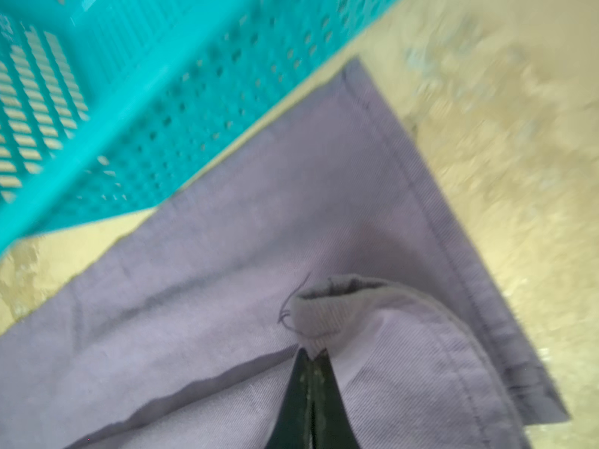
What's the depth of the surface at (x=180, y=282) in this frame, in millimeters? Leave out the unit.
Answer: 196
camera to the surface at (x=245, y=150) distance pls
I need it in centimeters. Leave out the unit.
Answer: 18.8
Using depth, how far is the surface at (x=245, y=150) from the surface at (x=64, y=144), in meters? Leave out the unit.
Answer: 0.107
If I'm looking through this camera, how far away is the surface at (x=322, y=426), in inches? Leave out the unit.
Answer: 2.4
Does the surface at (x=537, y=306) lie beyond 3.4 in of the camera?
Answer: Yes
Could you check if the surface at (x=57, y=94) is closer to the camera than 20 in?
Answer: Yes
